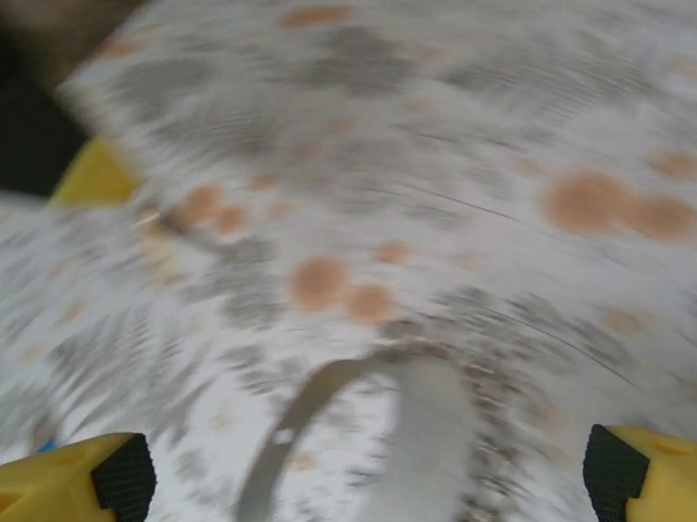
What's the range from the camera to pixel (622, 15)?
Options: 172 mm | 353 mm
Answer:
353 mm
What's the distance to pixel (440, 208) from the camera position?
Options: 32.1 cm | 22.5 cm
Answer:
32.1 cm
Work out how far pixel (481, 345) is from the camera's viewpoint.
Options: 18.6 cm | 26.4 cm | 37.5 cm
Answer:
26.4 cm
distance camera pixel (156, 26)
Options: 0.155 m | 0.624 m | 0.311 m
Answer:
0.624 m
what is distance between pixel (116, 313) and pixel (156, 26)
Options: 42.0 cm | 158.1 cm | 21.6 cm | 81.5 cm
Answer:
42.0 cm
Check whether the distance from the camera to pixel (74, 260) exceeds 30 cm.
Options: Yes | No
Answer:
Yes
